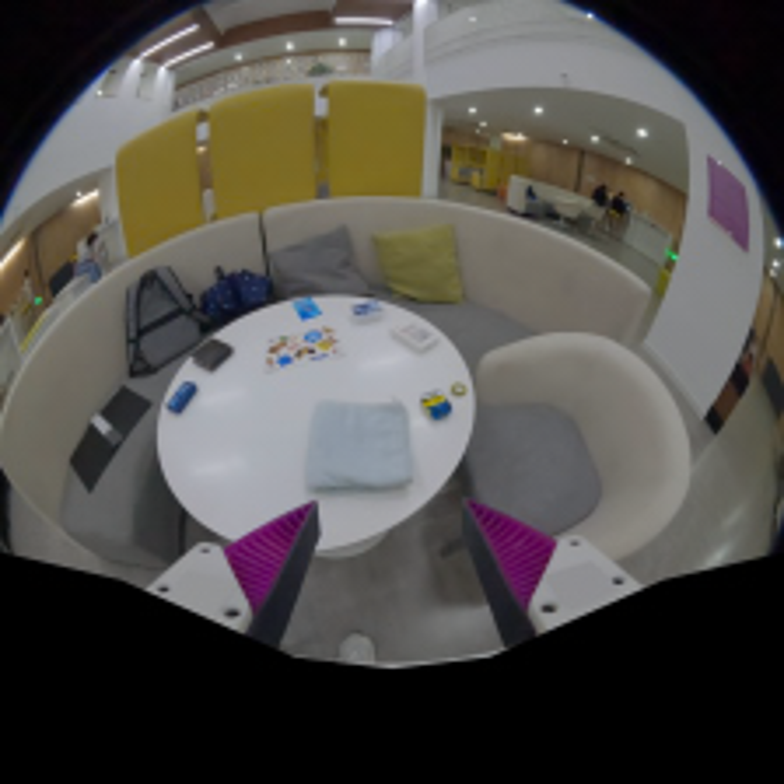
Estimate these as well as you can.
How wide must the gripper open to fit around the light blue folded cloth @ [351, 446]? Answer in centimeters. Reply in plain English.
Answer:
Side to side, the width of the light blue folded cloth @ [351, 446] is about 19.3 centimetres.
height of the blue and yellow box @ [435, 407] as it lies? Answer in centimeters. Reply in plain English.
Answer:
As it sits, the blue and yellow box @ [435, 407] is 2.5 centimetres tall.
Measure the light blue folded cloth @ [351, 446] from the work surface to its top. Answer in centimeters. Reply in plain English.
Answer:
As it sits, the light blue folded cloth @ [351, 446] is 1.8 centimetres tall.
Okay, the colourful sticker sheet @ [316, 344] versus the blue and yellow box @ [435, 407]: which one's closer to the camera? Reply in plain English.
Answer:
Comparing the colourful sticker sheet @ [316, 344] and the blue and yellow box @ [435, 407], the smaller distance from the camera belongs to the blue and yellow box.
